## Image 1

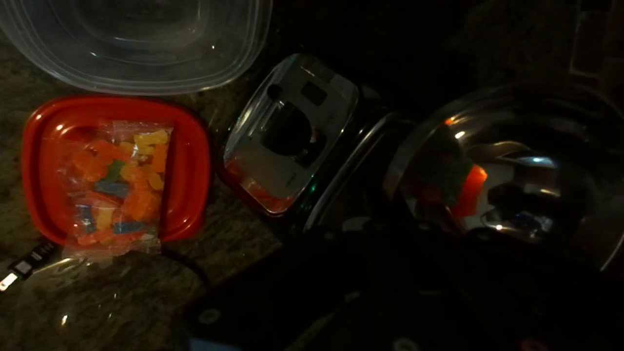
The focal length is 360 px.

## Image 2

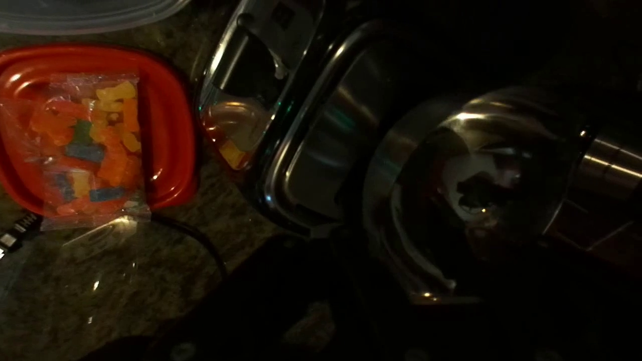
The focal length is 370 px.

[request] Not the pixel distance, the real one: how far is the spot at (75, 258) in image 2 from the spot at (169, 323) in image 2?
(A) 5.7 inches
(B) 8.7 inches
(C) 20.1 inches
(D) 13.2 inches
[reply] (A) 5.7 inches
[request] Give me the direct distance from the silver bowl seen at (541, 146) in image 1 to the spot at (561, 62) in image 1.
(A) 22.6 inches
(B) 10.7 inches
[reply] (A) 22.6 inches
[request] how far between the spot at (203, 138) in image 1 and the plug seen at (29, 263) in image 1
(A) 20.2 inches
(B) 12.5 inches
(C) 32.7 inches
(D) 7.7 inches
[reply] (D) 7.7 inches
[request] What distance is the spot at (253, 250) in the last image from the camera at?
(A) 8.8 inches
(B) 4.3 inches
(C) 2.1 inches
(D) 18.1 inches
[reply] (D) 18.1 inches
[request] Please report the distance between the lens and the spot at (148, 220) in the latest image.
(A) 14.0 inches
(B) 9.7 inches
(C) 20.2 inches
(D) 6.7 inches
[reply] (A) 14.0 inches
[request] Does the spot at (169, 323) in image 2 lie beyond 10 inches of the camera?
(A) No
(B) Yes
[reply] (B) Yes
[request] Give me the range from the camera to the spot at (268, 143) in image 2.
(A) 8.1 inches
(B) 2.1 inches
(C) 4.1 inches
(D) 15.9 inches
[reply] (A) 8.1 inches
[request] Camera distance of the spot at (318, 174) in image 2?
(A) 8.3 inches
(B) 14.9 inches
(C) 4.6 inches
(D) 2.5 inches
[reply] (A) 8.3 inches
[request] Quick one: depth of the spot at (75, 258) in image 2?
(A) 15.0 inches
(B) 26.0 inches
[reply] (A) 15.0 inches
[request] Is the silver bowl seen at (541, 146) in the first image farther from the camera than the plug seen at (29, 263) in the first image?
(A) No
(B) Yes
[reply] (A) No
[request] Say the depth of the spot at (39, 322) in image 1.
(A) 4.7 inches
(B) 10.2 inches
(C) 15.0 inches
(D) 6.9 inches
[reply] (C) 15.0 inches
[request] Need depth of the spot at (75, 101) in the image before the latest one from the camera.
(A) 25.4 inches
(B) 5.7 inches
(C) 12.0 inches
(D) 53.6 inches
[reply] (C) 12.0 inches
